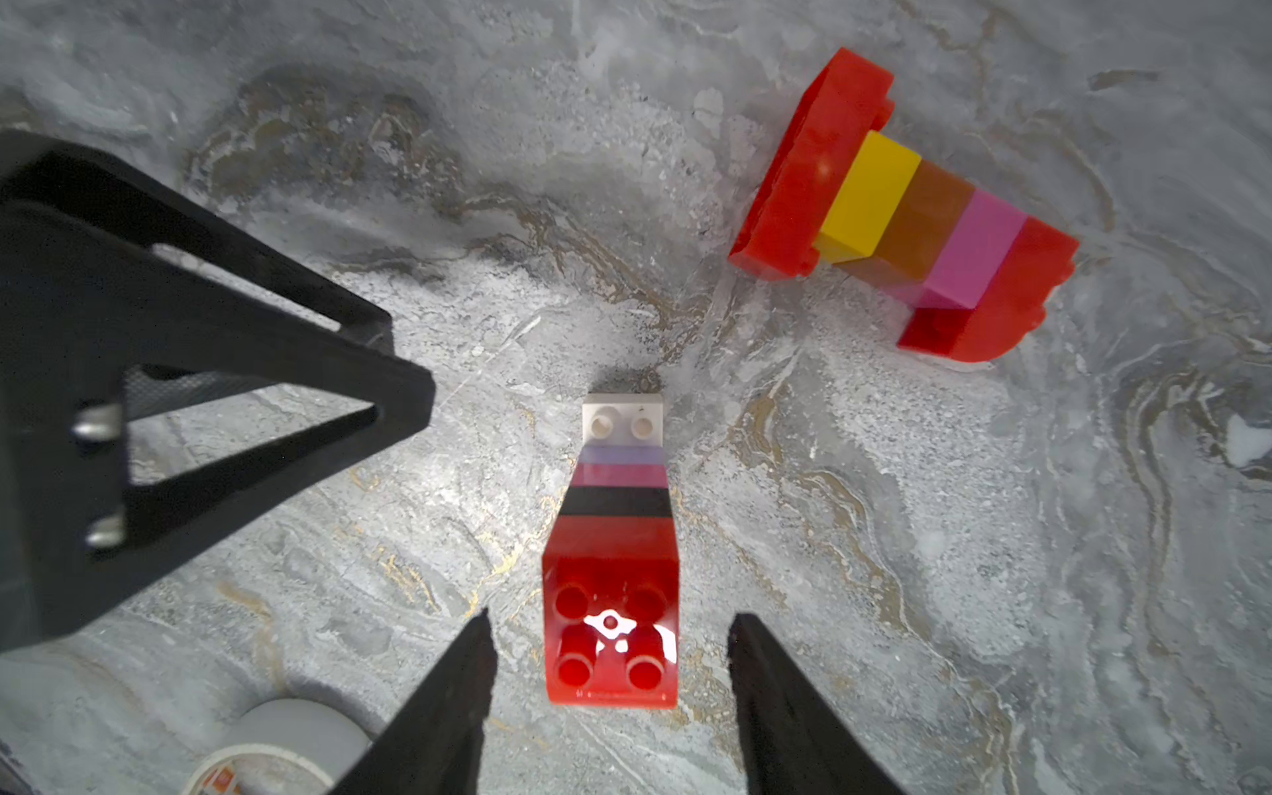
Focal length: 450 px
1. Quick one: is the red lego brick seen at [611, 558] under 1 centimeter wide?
no
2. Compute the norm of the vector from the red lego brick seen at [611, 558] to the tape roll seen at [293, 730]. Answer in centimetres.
22.0 centimeters
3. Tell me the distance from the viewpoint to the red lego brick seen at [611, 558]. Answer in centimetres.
10.2 centimeters
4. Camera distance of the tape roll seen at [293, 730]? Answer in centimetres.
21.1 centimeters
